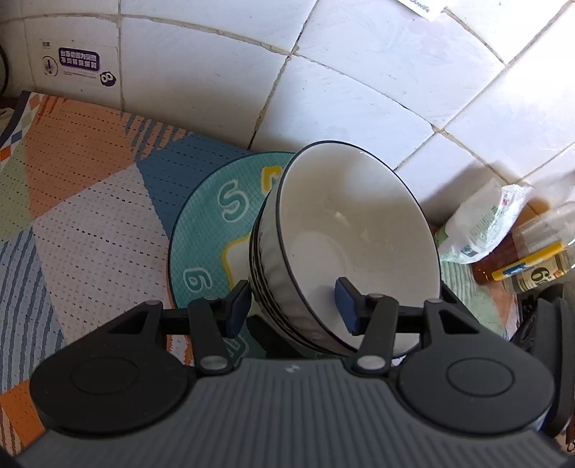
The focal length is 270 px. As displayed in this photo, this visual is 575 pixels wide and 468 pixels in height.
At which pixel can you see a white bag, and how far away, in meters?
(482, 223), 0.256 meters

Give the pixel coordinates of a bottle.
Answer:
[521, 259]

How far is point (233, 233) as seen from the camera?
8.35 inches

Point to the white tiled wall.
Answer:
(323, 90)

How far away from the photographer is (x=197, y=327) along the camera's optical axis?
7.8cm

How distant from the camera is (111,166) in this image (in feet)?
0.70

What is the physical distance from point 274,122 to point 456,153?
0.19m

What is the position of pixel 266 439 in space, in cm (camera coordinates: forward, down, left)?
(3.8, 4.0, 0.4)

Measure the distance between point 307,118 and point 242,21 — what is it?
0.11m

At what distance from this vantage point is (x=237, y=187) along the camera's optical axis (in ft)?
0.71

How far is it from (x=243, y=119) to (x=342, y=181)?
128mm

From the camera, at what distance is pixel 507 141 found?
201 millimetres

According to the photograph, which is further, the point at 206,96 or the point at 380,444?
the point at 206,96

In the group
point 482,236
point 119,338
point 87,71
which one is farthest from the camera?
point 482,236

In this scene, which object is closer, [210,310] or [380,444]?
[380,444]

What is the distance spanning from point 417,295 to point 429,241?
0.04m

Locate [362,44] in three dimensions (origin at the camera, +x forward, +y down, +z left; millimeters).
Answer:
(161, -130, -53)

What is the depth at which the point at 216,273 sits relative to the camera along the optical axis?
0.19m

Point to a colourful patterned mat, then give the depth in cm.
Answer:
[83,187], 19.4 cm

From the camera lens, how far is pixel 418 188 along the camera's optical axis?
296 mm

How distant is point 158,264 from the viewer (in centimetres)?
20.0
